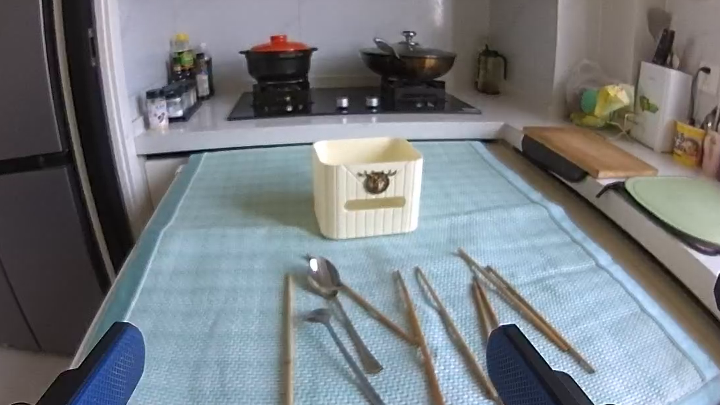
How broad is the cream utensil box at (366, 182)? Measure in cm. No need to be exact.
I'd put it at 17 cm.

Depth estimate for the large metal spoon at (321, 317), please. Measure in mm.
I'd estimate 483 mm.

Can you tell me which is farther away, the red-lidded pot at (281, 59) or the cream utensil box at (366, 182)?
The red-lidded pot, by depth.

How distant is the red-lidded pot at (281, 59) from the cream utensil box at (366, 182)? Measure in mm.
Approximately 739 mm.

